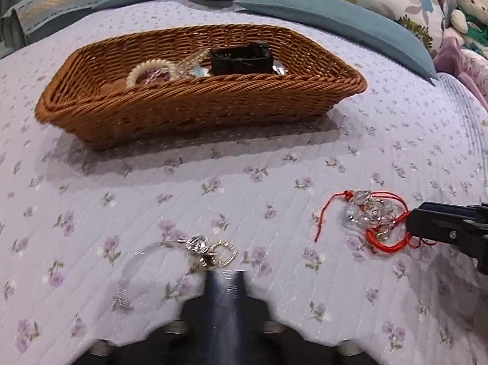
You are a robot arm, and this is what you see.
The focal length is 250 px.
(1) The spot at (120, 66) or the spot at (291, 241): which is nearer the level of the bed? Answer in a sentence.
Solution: Of the spot at (120, 66) and the spot at (291, 241), the spot at (291, 241) is lower.
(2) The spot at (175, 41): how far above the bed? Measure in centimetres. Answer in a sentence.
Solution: The spot at (175, 41) is 5.2 cm above the bed.
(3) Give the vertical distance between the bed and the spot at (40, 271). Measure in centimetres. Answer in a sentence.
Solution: The spot at (40, 271) is 0.0 cm above the bed.
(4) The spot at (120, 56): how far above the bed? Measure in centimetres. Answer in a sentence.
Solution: Relative to the bed, the height of the spot at (120, 56) is 4.1 cm.
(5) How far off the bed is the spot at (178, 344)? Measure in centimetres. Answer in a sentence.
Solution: The spot at (178, 344) is 3.3 cm above the bed.
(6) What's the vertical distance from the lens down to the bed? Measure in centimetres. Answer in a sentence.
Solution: The camera is 12.2 cm above the bed.
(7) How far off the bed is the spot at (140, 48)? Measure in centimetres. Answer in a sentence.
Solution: The spot at (140, 48) is 4.7 cm above the bed.
